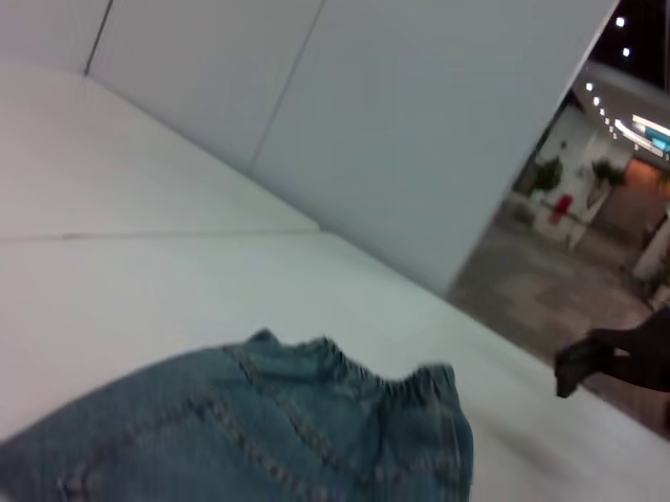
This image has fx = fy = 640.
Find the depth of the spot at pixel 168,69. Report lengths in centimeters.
about 110.9 cm
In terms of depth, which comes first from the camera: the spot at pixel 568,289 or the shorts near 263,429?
the shorts near 263,429
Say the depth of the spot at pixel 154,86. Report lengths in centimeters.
about 112.4 cm
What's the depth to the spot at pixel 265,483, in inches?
about 13.1 in
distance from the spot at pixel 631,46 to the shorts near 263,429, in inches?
about 196.9 in
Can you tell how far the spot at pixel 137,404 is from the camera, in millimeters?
about 338 mm
